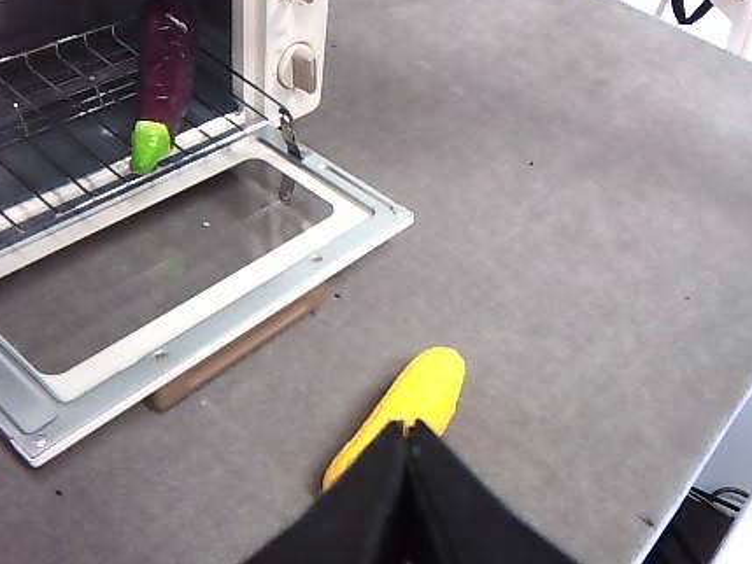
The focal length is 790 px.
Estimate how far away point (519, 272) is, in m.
0.60
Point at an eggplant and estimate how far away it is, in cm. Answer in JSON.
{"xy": [162, 72], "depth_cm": 54.2}
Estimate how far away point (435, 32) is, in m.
0.85
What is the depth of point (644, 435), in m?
0.51
